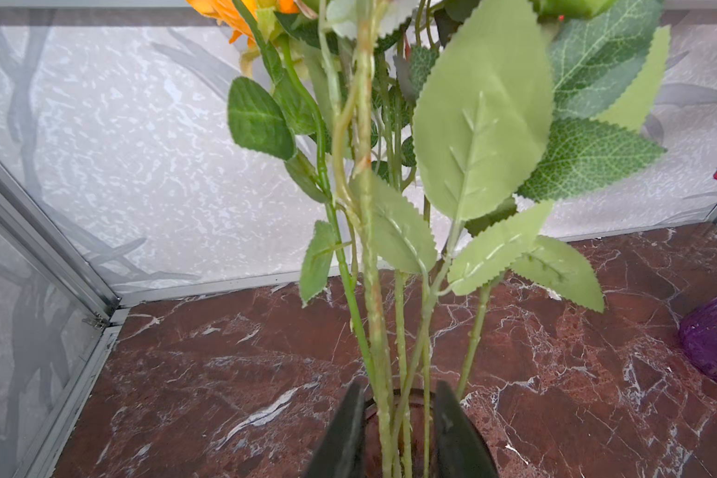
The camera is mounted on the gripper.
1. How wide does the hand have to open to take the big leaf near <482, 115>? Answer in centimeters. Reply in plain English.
The big leaf near <482, 115> measures 3.9 cm across.
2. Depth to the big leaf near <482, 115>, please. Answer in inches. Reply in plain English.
The estimated depth of the big leaf near <482, 115> from the camera is 3.7 in.
